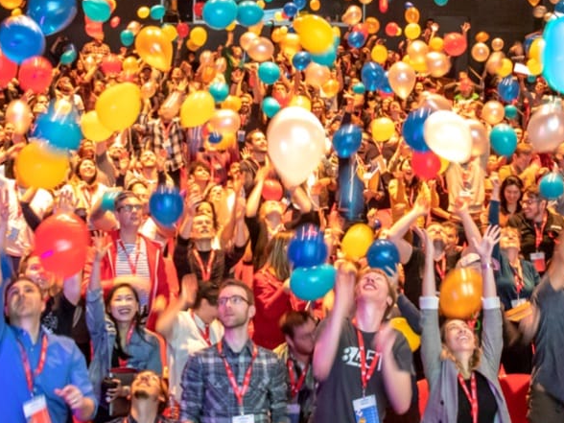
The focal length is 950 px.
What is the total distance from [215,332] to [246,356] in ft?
3.12

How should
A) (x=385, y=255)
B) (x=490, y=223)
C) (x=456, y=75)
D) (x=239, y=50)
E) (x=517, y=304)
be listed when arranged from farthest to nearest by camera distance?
(x=456, y=75) > (x=239, y=50) > (x=490, y=223) > (x=517, y=304) > (x=385, y=255)

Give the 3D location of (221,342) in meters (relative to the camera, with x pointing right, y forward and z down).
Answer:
(-0.20, 3.06, 0.42)

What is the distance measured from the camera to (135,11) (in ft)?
48.8

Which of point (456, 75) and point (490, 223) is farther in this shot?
point (456, 75)

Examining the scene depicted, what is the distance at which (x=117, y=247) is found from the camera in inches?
177

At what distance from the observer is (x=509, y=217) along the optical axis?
555 cm

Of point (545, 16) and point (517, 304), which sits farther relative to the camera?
point (545, 16)

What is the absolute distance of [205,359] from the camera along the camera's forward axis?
302 centimetres

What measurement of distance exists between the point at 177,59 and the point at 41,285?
26.8ft

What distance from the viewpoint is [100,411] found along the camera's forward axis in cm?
368

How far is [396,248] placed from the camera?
3.74 metres

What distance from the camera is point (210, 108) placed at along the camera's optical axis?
552 cm

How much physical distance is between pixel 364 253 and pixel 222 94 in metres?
2.91

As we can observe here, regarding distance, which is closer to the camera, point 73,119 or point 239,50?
point 73,119

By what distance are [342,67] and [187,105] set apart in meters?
6.02

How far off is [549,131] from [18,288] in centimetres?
262

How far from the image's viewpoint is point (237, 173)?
6.19 m

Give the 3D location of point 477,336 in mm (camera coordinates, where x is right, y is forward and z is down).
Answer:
(869, 4199, 555)

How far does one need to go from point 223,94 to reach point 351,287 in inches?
161

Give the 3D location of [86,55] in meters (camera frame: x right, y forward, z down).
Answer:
(-2.18, 10.77, -1.74)

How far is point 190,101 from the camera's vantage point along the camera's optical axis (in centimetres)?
546

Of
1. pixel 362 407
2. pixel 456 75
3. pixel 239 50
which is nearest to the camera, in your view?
pixel 362 407
